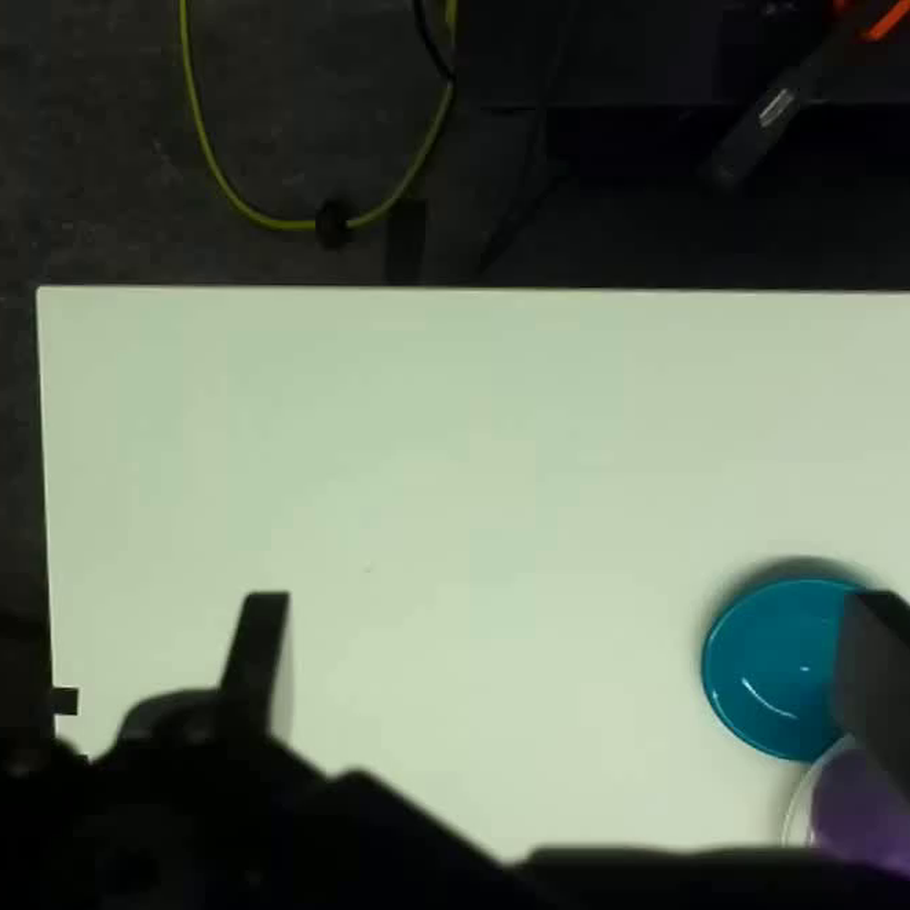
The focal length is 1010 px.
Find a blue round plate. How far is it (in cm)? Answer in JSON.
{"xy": [773, 638], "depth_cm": 50.7}
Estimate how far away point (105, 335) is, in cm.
58.2
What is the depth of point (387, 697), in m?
0.576
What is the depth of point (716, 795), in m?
0.536
